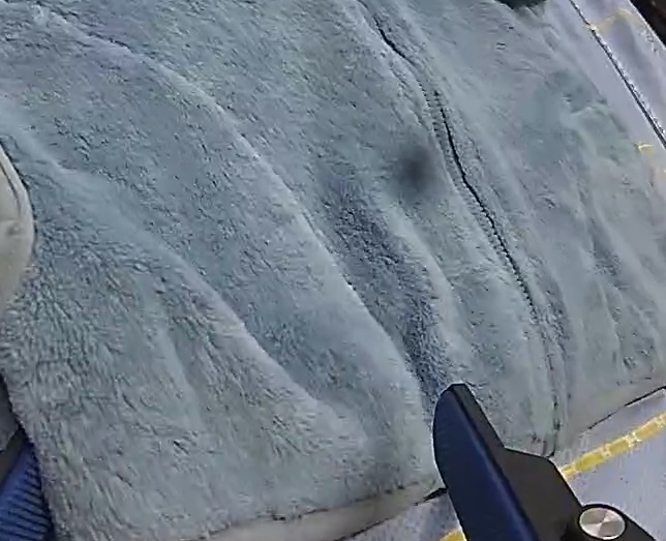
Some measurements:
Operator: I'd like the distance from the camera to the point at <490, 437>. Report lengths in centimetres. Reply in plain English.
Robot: The camera is 10.4 cm from the point at <490, 437>.
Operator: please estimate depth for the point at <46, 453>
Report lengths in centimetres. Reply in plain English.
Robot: The depth is 9.4 cm.
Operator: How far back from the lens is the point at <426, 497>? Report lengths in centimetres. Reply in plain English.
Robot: Around 14.4 cm.
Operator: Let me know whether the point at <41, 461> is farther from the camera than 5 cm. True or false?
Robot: true
